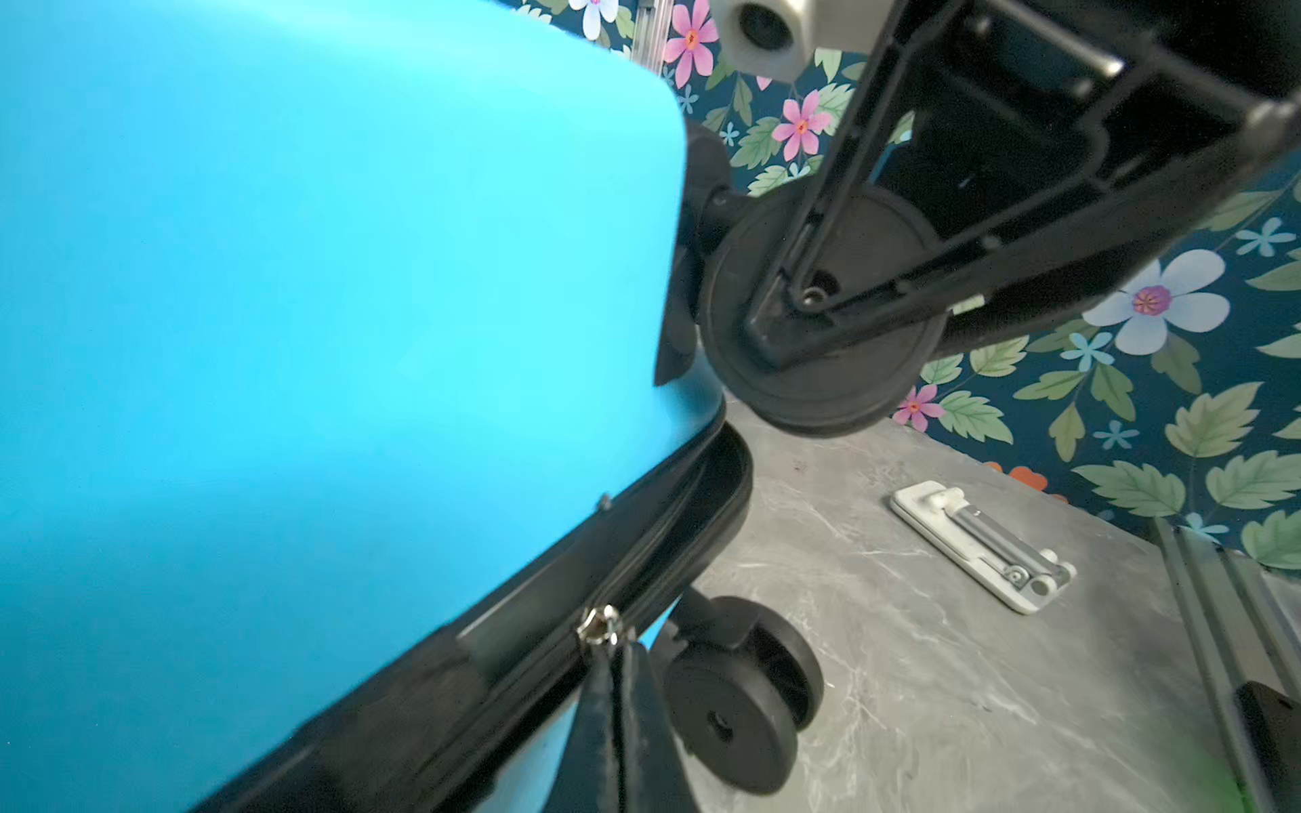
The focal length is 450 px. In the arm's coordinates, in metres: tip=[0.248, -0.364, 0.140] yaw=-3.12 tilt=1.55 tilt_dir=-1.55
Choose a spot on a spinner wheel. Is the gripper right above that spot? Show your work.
Spinner wheel: pixel (736, 708)
Spot straight below the gripper: below the image
Gap right in the image ~ 0.054 m
Gap up in the image ~ 0.041 m
Image right, in the arm's axes = (cos(yaw), sin(yaw)) = (cos(-3.12), sin(-3.12)) = (-1.000, -0.022)
Image up, in the arm's axes = (-sin(yaw), cos(yaw)) = (0.022, -1.000)
Move = gap right * image right + gap up * image up = 0.054 * (-1.000, -0.022) + 0.041 * (0.022, -1.000) = (-0.053, -0.042) m
New position = tip + move = (0.248, -0.364) + (-0.053, -0.042) = (0.195, -0.406) m
Length of the move = sqrt((-0.053)**2 + (-0.042)**2) = 0.068 m
Lined up (within 0.02 m)? 0.068 >= 0.02, so no
